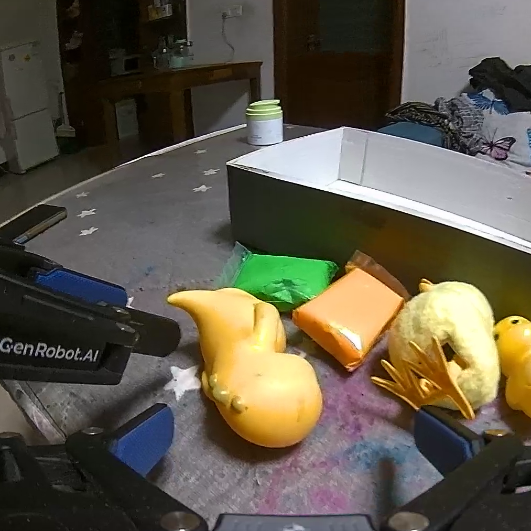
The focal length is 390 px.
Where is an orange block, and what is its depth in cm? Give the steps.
Location: (347, 318)
Opposite edges: (325, 290), (379, 337)
Span in pixels = sqrt((379 - 325)^2 + (337 - 290)^2) = 72 px
Actual span ≈ 4.1 cm
Depth = focal length * actual span / span in pixels = 390 * 4.1 / 72 = 22.2 cm
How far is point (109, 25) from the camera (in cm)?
289.9
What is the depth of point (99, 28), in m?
2.864
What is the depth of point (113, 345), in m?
0.113
